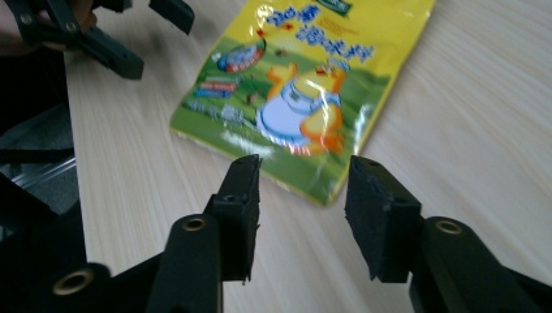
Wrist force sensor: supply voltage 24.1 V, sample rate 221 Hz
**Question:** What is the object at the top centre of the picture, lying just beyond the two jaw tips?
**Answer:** A colourful plastic packet

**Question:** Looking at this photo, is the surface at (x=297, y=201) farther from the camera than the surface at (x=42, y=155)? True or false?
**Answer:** false

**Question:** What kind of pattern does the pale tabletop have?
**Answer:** Light wood grain

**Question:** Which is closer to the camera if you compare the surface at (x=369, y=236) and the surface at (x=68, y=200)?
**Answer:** the surface at (x=369, y=236)

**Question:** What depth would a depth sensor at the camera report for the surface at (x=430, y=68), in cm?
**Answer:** 20.1 centimetres

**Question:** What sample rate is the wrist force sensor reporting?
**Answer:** The wrist force sensor reports a sample rate of 221 Hz.

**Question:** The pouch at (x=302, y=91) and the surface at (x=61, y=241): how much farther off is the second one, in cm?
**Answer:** 9.2 centimetres

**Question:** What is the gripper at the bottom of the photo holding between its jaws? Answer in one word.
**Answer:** Nothing

